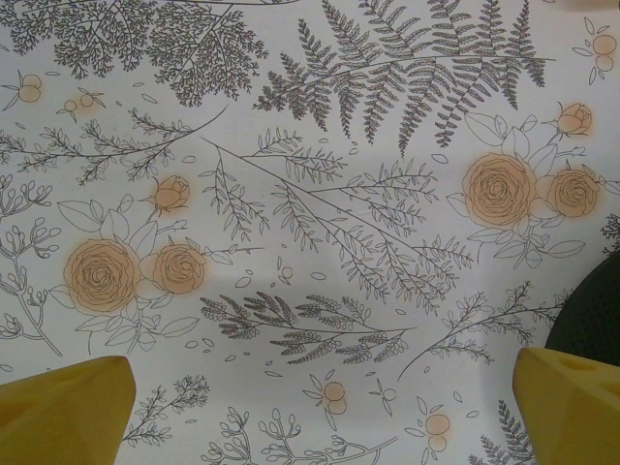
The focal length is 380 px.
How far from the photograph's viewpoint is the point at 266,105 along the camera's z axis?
0.201m

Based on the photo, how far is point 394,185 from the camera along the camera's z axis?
202 mm

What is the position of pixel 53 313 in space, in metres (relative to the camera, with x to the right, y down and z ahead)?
(-0.137, 0.042, 0.197)

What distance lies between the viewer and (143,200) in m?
0.199

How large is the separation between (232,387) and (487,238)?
0.157m

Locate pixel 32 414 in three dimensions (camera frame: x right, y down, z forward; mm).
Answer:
(-50, 32, 67)

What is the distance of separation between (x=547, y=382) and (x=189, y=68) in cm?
20.6

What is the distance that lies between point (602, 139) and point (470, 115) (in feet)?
0.242

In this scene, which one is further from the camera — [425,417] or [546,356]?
[425,417]

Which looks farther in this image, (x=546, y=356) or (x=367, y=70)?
(x=367, y=70)

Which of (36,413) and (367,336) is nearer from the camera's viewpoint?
(36,413)

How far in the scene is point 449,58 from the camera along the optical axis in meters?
0.203

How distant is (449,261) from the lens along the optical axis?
201mm

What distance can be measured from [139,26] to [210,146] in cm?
7.6

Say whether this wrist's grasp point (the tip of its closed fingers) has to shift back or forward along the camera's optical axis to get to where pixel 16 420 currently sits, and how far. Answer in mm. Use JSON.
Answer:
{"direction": "back", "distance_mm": 29}

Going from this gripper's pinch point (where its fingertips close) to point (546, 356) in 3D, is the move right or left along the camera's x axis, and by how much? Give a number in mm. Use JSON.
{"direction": "right", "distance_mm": 50}

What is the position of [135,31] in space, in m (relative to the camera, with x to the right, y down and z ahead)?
(-0.096, -0.108, 0.201)

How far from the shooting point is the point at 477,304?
0.660 ft

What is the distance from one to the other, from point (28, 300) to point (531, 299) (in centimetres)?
26.8

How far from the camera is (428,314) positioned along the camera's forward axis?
7.90 inches

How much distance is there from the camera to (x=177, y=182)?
0.654 ft

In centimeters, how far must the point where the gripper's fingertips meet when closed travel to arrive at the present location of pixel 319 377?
11.3

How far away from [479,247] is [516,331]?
0.050 metres

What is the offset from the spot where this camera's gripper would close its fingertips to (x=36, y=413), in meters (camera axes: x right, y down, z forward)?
(-0.051, -0.002, -0.027)

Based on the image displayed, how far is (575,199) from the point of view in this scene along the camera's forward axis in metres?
0.203
